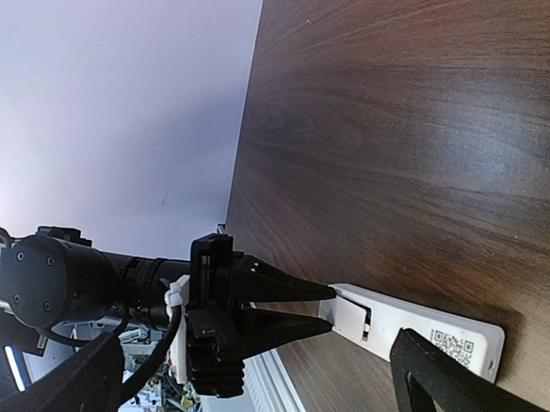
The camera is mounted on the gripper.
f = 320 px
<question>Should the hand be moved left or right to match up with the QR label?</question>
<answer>right</answer>
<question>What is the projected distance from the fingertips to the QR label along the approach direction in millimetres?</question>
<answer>13</answer>
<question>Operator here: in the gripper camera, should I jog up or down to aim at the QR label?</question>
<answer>down</answer>
